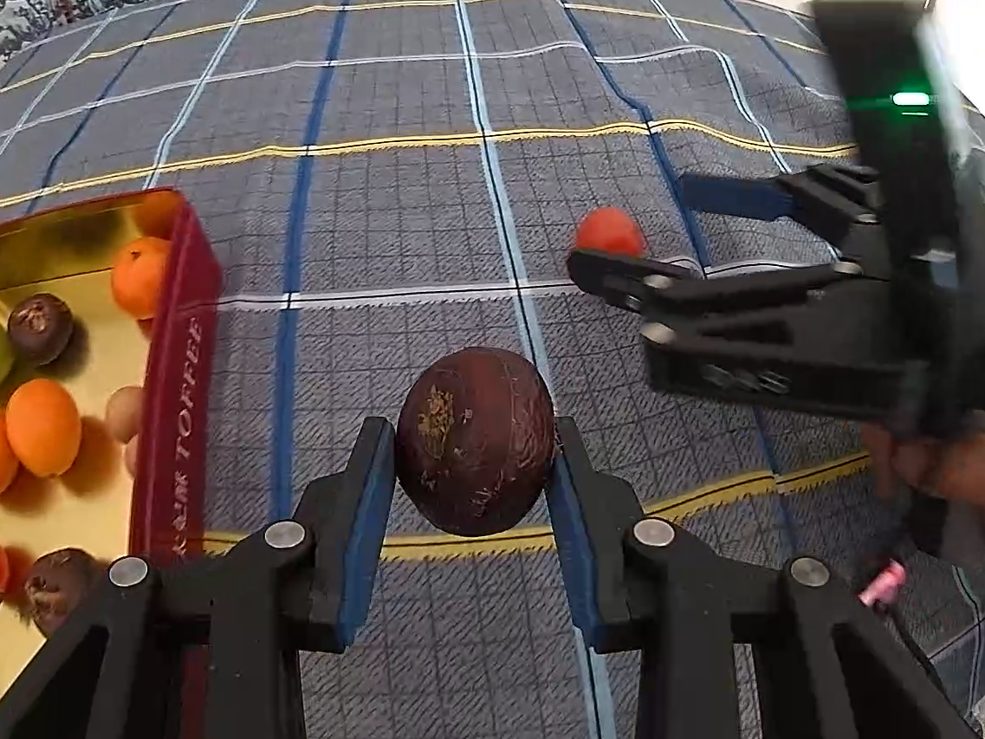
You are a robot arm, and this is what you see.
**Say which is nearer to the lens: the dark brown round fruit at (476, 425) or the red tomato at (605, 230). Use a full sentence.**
Measured from the camera, the closer of the dark brown round fruit at (476, 425) and the red tomato at (605, 230) is the dark brown round fruit.

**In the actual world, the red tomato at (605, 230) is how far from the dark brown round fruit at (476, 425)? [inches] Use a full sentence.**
The actual distance between the red tomato at (605, 230) and the dark brown round fruit at (476, 425) is close to 5.9 in.

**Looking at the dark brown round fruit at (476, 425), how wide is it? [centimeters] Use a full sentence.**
In reality, the dark brown round fruit at (476, 425) is 3.4 cm wide.

